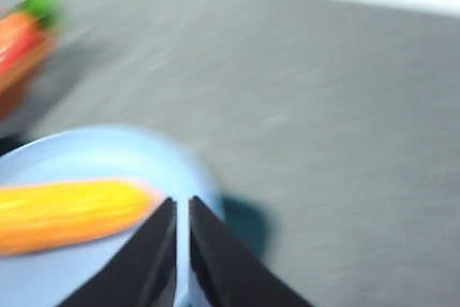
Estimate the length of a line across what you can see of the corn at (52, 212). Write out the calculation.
Physical span ≈ 4.5 cm
Edges: (50, 183), (55, 247)
Apparent span = √((55 − 50)² + (247 − 183)²) = 64 px
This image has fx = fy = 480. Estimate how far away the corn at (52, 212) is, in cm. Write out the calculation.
Depth = focal length × physical span / apparent span = 480 × 4.5 / 64 = 33.8 cm
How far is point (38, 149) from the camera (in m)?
0.42
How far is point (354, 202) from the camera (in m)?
0.40
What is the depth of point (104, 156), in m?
0.43
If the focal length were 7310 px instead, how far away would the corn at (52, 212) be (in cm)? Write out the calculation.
Depth = focal length × physical span / apparent span = 7310 × 4.5 / 64 = 514.0 cm
